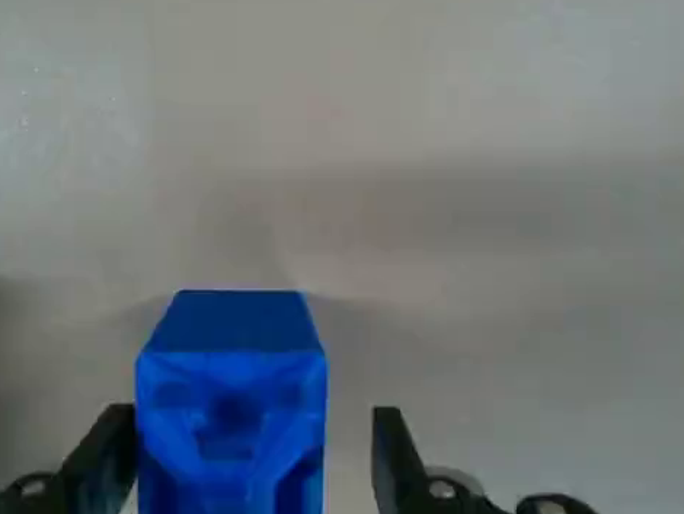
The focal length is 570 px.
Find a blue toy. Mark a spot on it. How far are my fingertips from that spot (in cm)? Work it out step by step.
Where the fingertips would meet: pixel (256, 427), depth: about 15.6 cm
Blue toy: pixel (230, 367), depth: about 13.0 cm
Ahead = object depth - fingertip depth = 13.0 - 15.6 = -2.6 cm
Right of the fingertips: about -0.5 cm
Down from the fingertips: about -2.2 cm
Straight-line distance = sqrt(ahead^2 + right^2 + down^2) = sqrt((-2.6)^2 + (-0.5)^2 + (-2.2)^2) = 3.4 cm
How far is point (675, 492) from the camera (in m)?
0.219
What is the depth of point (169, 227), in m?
0.196
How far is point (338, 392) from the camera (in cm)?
20.7
